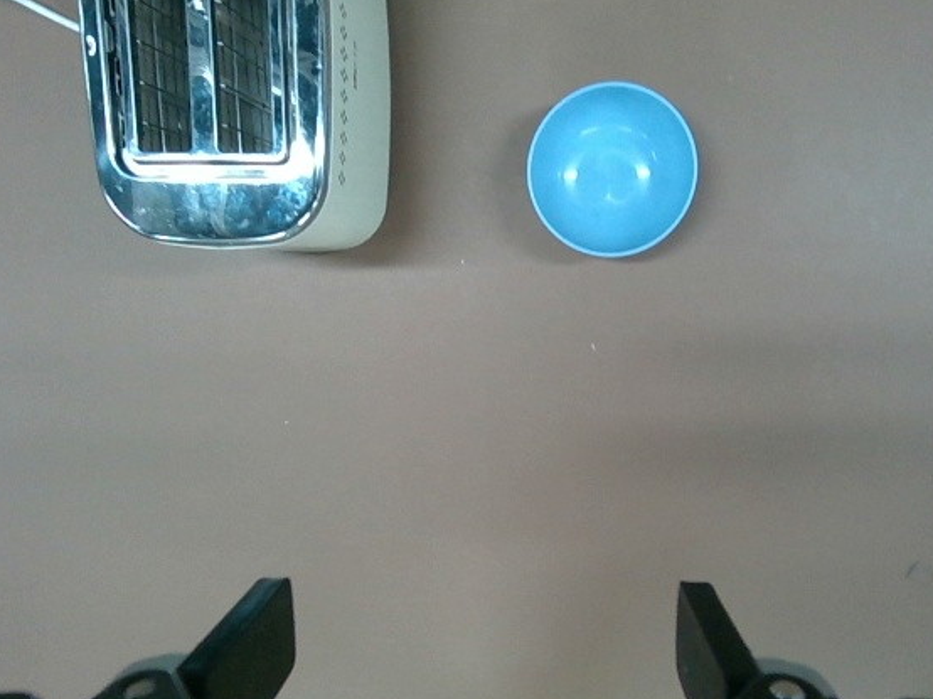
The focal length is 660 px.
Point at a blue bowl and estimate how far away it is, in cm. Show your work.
Location: (612, 157)
Edges: (551, 231), (673, 108)
Apparent span = sqrt((673 - 551)**2 + (231 - 108)**2) = 173 px
Actual span ~ 13.9 cm
Depth = focal length * actual span / apparent span = 660 * 13.9 / 173 = 53.0 cm
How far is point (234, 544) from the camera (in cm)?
65.1
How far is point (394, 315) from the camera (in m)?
0.605
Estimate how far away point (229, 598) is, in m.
0.661
